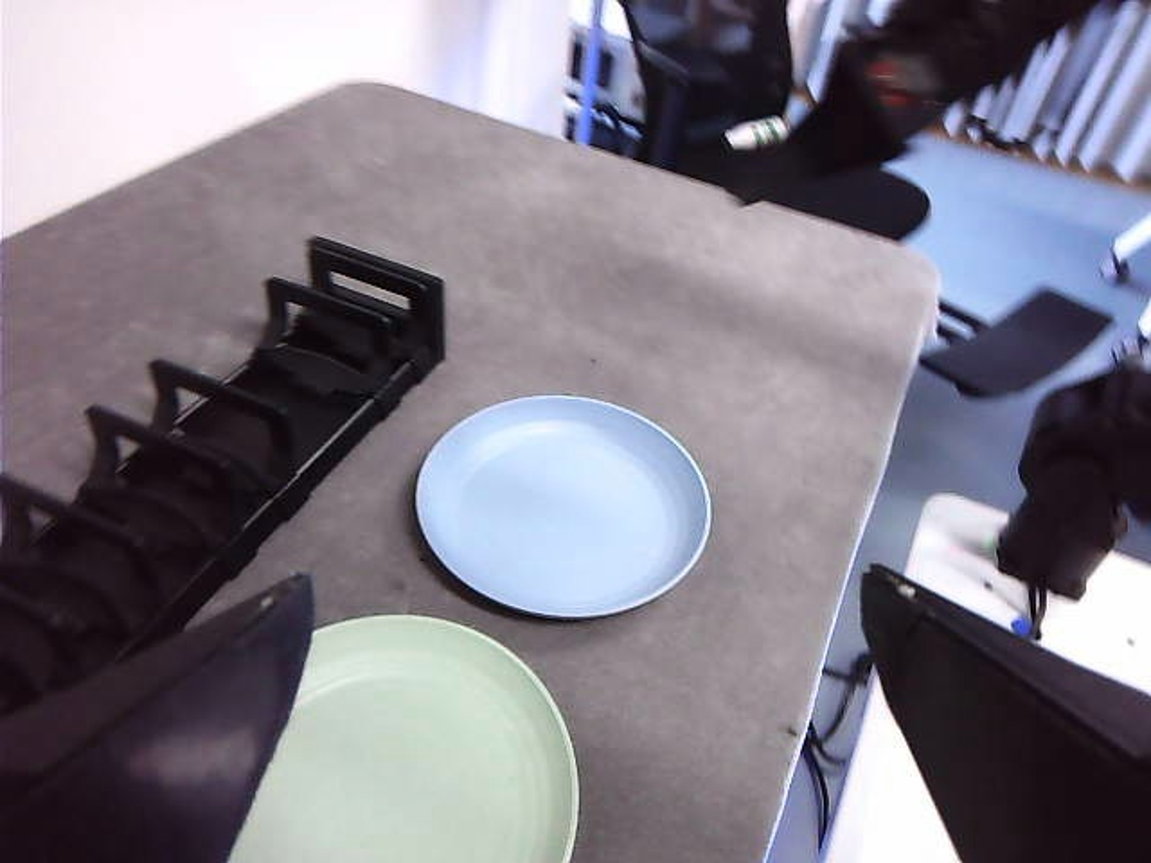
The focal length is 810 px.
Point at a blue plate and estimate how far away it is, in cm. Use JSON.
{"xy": [563, 506], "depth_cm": 57.5}
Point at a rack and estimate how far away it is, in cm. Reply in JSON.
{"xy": [216, 468], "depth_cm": 47.5}
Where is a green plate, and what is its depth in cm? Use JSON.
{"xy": [421, 745], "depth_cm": 43.8}
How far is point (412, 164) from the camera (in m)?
0.921
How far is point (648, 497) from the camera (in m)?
0.589
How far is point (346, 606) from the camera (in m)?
0.501
